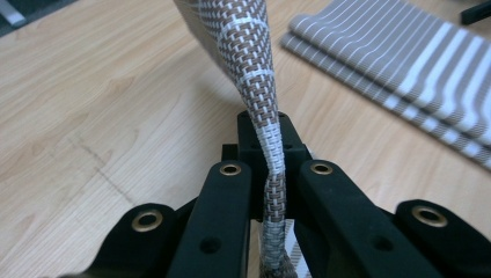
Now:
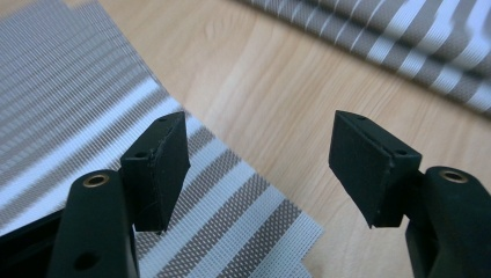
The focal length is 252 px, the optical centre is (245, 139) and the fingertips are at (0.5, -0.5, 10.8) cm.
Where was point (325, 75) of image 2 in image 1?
[357, 114]
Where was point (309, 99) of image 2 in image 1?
[347, 127]
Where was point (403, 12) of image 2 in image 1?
[406, 82]
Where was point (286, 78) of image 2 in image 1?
[333, 113]
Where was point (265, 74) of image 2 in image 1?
[320, 110]
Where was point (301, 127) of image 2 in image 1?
[344, 145]
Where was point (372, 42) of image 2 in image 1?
[386, 96]
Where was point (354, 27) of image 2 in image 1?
[376, 86]
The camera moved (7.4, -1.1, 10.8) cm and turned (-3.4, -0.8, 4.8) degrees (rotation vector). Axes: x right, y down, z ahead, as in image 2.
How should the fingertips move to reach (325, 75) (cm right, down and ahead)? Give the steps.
In image 1: (357, 114)
Lens distortion: small
Corrected for the turn = (357, 114) rotated by (3.4, 0.8, -4.8) degrees = (359, 89)
Shift in x = 359 - 325 = 34 px
Pixels from centre = 359 - 245 = 114 px
Depth = (focal length × move right - pixels from centre × move ahead) / shift = (252 × 7.4 - 114 × 10.8) / 34 = (1864.8 - 1231.2) / 34 = 633.6 / 34 = 18.6 cm
Right of the camera = (x - centre x) × depth / focal length = (325 - 245) × 18.6 / 252 = 5.9 cm
Down from the camera = (y - centre y) × depth / focal length = (75 - 139) × 18.6 / 252 = -4.7 cm
From the fingertips = (right, down, depth) - fingertips = (5.9, -4.7, 18.6) - (0.5, -0.5, 10.8) = (5.4, -4.2, 7.8) cm
Between the fingers? no
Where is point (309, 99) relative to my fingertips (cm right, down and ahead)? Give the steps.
In image 1: (347, 127)
Lens distortion: small
Corrected for the turn = (347, 127) rotated by (3.4, 0.8, -4.8) degrees = (350, 103)
Shift in x = 350 - 309 = 41 px
Pixels from centre = 350 - 245 = 105 px
Depth = (focal length × move right - pixels from centre × move ahead) / shift = (252 × 7.4 - 105 × 10.8) / 41 = (1864.8 - 1134) / 41 = 730.8 / 41 = 17.8 cm
Right of the camera = (x - centre x) × depth / focal length = (309 - 245) × 17.8 / 252 = 4.5 cm
Down from the camera = (y - centre y) × depth / focal length = (99 - 139) × 17.8 / 252 = -2.8 cm
From the fingertips = (right, down, depth) - fingertips = (4.5, -2.8, 17.8) - (0.5, -0.5, 10.8) = (4.0, -2.3, 7.0) cm
Between the fingers? no
